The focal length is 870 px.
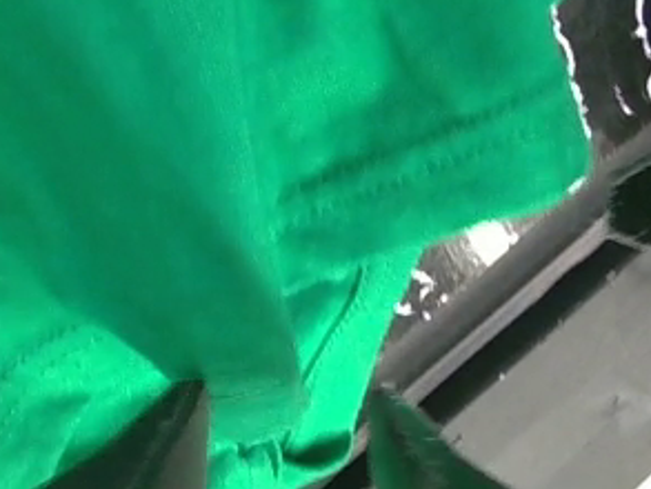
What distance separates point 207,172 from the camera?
0.124 meters

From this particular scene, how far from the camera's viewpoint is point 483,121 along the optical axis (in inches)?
6.03

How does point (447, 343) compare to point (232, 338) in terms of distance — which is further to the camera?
point (447, 343)

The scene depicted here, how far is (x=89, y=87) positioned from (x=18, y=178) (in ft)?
0.071

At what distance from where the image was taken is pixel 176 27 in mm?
113

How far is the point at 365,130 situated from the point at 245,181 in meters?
0.042

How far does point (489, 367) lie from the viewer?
10.85 inches

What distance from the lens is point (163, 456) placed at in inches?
4.16

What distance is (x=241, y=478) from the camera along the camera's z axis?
203 millimetres

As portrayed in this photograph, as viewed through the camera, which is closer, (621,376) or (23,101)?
(23,101)

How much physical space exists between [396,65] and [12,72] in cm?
6.9

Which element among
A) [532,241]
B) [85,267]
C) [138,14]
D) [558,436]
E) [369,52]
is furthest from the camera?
[558,436]

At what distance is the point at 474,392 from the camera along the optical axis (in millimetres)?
274

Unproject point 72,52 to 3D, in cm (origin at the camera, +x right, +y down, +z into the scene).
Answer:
(-3.4, -2.5, 11.5)

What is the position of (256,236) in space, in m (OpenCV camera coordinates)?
(-0.011, -0.001, 0.134)

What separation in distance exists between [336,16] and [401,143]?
0.025 meters

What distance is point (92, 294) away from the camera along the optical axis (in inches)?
5.46

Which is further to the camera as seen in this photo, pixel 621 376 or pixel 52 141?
pixel 621 376

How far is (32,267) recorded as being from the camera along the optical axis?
5.45 inches

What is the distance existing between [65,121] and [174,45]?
2.0 centimetres

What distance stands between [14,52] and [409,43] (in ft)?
0.228

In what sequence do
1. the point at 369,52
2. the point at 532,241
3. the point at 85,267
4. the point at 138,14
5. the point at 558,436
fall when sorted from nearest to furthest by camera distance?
the point at 138,14
the point at 85,267
the point at 369,52
the point at 532,241
the point at 558,436

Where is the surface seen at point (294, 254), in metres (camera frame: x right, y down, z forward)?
(-0.006, 0.002, 0.176)
